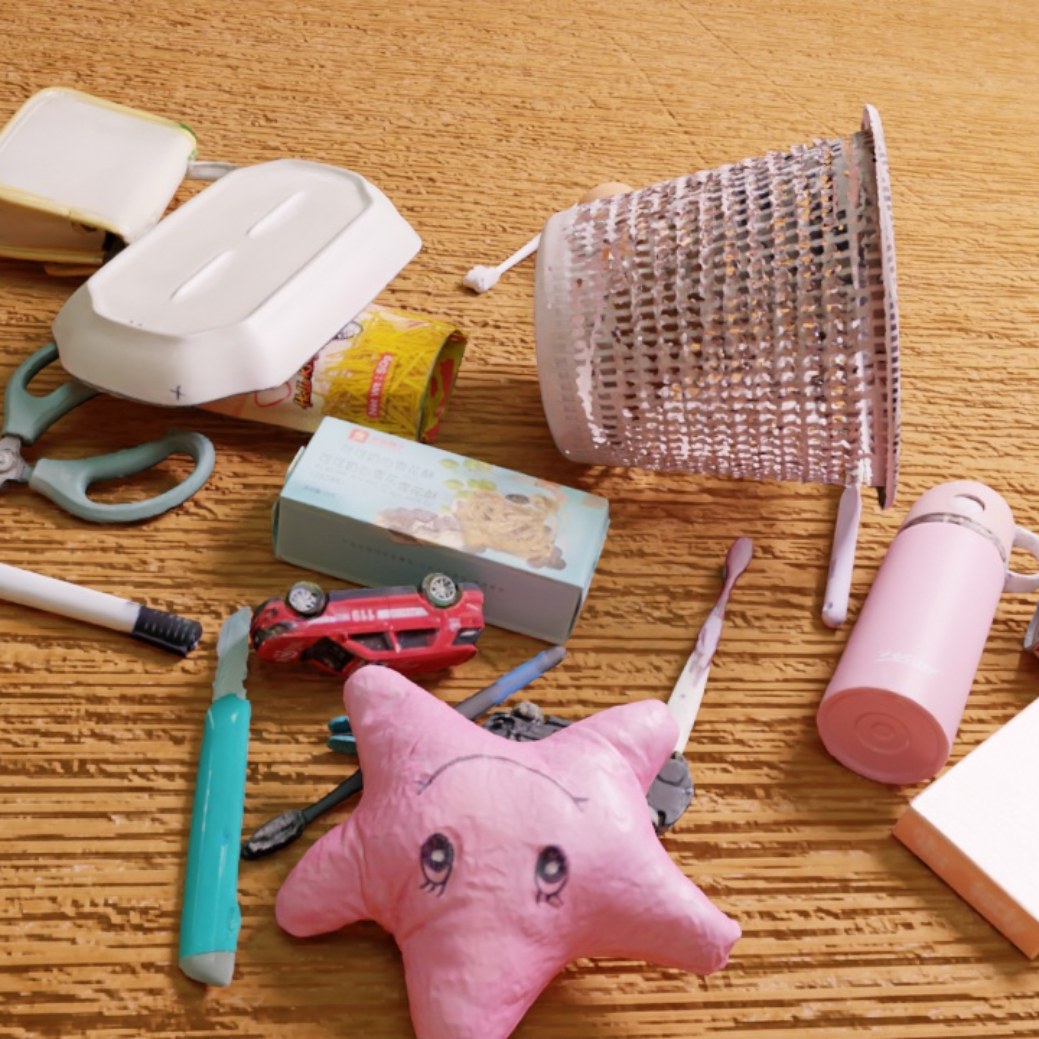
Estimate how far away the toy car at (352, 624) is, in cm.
66.8
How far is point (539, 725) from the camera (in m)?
0.619
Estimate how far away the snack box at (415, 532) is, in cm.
73.0
